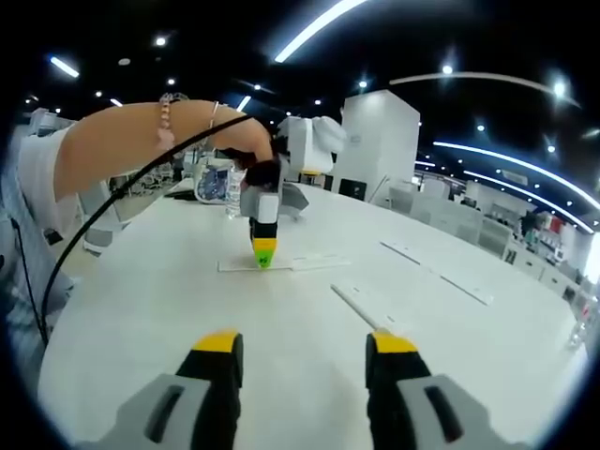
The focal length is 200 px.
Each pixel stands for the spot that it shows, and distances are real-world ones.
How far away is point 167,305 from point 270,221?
0.497 ft

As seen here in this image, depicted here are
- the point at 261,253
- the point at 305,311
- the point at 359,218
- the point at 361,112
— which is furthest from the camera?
the point at 361,112

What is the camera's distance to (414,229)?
72.9 centimetres

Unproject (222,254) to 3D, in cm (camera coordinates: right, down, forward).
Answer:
(-12.0, 2.2, 28.0)

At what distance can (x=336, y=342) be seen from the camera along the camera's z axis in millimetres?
157

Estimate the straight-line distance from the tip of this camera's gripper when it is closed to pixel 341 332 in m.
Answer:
0.060

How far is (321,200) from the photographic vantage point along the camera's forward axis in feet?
3.348

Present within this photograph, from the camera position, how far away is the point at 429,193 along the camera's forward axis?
199.2 centimetres

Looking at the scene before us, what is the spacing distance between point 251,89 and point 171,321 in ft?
13.521

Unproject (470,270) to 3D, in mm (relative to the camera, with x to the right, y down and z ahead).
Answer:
(427, 77, 368)

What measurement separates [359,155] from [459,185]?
398.0 cm

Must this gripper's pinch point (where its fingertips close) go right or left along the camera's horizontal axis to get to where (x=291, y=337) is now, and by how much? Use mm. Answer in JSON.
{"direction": "left", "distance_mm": 21}

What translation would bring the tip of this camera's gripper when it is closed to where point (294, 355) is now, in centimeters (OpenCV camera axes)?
(-1.8, 3.6, 1.1)

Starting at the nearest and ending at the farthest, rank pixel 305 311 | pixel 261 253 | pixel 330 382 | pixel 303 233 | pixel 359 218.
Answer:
pixel 330 382 → pixel 305 311 → pixel 261 253 → pixel 303 233 → pixel 359 218

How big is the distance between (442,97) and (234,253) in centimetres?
358.3

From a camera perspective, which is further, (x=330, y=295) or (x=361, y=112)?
(x=361, y=112)

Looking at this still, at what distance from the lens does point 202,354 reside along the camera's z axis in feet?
0.246

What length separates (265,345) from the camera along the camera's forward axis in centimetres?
14.4

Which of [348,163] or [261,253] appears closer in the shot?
[261,253]

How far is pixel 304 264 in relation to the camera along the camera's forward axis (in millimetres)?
293

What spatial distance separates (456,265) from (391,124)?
108.91 inches

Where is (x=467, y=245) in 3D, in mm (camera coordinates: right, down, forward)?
(744, 22, 669)

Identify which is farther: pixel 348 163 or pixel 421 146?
pixel 421 146

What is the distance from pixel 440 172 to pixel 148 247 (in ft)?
21.228

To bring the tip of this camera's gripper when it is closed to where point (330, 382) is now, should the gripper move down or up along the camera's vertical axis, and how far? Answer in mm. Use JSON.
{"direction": "down", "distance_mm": 49}

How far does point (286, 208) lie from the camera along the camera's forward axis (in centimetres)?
48.3

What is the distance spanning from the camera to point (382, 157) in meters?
2.478
